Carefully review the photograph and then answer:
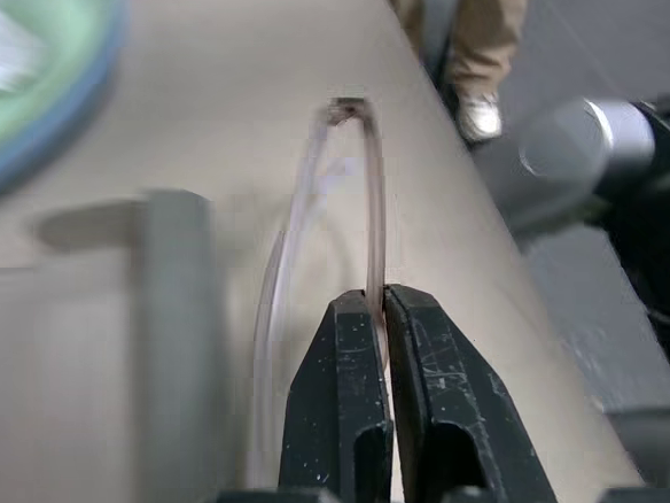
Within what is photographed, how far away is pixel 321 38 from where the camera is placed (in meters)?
0.198

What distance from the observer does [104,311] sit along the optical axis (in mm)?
144

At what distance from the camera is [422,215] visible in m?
0.160

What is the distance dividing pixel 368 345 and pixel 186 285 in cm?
9.0

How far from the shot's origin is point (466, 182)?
16.8 cm

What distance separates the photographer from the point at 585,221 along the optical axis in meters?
0.359

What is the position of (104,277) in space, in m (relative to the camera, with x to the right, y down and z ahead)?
(-0.077, 0.009, 0.148)

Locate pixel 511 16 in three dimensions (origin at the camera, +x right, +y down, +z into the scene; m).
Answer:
(0.360, -0.481, 0.921)

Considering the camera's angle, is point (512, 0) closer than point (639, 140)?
No

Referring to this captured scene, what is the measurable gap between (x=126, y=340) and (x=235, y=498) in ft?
0.342

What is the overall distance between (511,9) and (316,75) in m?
0.912

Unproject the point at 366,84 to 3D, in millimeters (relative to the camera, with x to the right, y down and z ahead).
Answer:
(13, -69, 186)

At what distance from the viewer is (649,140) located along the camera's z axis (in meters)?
0.314

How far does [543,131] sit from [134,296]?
1.027 ft

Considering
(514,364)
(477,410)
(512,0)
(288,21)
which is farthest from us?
(512,0)

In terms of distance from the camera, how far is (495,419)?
6.2 centimetres

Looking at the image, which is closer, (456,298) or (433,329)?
(433,329)

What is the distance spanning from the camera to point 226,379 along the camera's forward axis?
135mm

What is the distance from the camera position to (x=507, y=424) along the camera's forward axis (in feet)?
0.203

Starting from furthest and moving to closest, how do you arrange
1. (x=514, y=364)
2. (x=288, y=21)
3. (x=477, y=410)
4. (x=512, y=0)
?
(x=512, y=0) → (x=288, y=21) → (x=514, y=364) → (x=477, y=410)

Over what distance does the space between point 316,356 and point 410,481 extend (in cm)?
2.4

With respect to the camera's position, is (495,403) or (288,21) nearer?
(495,403)
